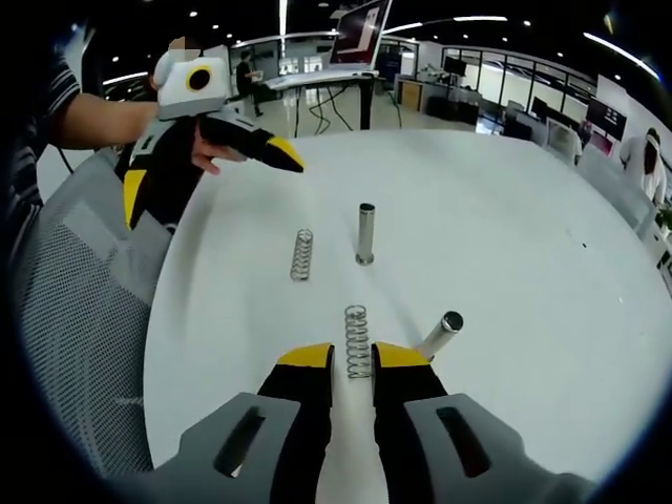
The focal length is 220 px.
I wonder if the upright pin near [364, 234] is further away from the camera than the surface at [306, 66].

No

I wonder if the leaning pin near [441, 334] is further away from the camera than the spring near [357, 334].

No

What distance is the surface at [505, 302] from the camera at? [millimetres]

157mm

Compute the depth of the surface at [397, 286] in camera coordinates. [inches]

7.0in

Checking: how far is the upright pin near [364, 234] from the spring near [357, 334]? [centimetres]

7.7cm

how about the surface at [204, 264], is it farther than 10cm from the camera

Yes

